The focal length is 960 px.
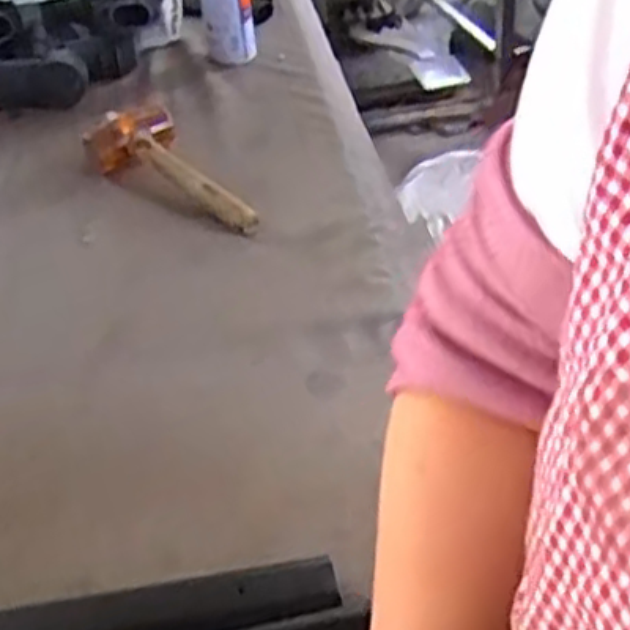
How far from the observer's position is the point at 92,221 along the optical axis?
1014 millimetres

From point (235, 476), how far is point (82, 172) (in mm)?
511

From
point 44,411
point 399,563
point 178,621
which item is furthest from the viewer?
point 44,411

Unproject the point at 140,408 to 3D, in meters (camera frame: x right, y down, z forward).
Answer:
(-0.146, 0.079, 0.799)

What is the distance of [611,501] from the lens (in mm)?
242

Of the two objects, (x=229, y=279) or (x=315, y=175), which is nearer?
(x=229, y=279)

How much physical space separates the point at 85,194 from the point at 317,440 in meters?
0.456

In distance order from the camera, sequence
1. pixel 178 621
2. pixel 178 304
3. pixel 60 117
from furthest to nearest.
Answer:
pixel 60 117, pixel 178 304, pixel 178 621

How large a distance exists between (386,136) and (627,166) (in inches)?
99.09

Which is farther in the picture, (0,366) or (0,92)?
(0,92)

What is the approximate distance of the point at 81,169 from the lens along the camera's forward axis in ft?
3.650

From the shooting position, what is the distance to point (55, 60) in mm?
1261

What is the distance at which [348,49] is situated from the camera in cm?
287.6

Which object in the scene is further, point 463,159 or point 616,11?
point 463,159

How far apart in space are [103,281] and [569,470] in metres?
0.717

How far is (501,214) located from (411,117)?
2.495 m

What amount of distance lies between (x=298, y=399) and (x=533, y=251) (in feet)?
1.598

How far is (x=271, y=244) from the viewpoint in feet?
3.156

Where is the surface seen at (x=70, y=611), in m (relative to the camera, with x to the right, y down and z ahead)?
(-0.161, 0.194, 0.625)

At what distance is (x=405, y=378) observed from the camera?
1.306 ft

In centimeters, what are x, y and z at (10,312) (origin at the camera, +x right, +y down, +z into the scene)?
(-29.0, -0.2, 90.0)

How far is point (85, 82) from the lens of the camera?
4.251ft

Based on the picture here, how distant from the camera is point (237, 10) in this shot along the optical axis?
4.284ft
